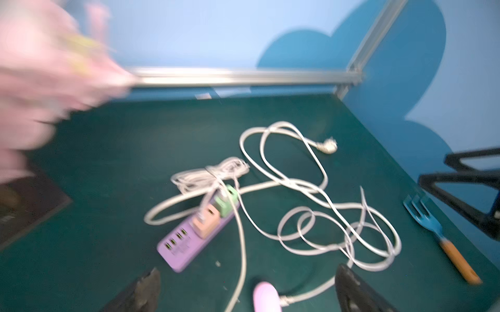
the purple power strip depth along approach from the gripper tips: 14.2 centimetres
the purple power strip horizontal offset from tool tip: 9.5 centimetres left
